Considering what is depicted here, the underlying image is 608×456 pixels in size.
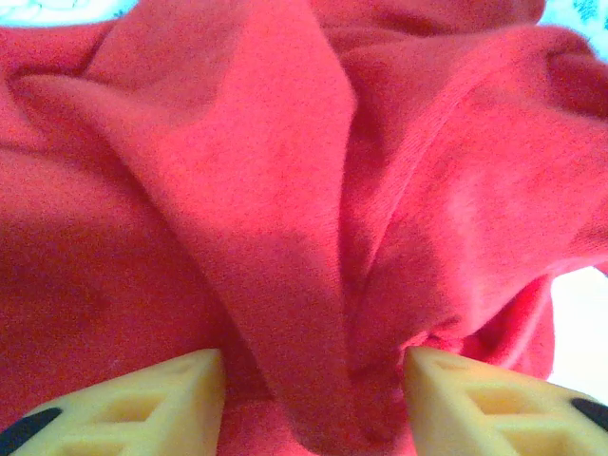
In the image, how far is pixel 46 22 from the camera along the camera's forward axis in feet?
0.432

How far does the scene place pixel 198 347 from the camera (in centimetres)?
10.3

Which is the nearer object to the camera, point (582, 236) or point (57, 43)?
point (582, 236)

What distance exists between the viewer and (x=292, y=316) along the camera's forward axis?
8.1cm

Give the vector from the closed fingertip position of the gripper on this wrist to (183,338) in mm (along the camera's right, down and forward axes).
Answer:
(-36, -4, 9)

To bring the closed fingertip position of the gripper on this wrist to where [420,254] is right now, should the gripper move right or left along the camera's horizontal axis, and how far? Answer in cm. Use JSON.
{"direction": "right", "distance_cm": 2.5}

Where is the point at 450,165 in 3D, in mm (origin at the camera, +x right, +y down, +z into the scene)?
(35, -15, 89)

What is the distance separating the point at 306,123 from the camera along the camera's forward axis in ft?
0.305

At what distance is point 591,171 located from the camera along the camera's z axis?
0.084 metres

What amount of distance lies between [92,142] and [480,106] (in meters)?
0.107

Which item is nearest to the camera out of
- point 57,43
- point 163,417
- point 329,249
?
point 163,417

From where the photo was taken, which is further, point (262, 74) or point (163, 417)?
point (262, 74)

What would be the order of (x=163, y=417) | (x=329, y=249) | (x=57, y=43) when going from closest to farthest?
(x=163, y=417) → (x=329, y=249) → (x=57, y=43)

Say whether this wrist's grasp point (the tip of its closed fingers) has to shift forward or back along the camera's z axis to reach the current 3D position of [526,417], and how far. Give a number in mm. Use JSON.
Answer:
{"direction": "back", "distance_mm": 34}

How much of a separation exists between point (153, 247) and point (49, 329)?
36mm

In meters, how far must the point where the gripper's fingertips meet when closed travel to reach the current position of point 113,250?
0.064

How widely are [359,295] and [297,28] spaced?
0.243ft

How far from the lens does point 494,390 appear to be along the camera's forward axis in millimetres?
71

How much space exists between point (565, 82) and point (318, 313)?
3.90 inches

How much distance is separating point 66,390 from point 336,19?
0.592 ft

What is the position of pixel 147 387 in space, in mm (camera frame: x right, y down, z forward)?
(-31, 31, 72)

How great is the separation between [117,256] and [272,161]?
0.053 m

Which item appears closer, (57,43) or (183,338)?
(183,338)

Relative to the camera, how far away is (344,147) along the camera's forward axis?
0.092 meters

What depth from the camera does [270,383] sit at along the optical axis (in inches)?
3.17

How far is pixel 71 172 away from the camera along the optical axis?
10.6 centimetres

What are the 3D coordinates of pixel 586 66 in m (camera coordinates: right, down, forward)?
(0.082, -0.048, 0.108)
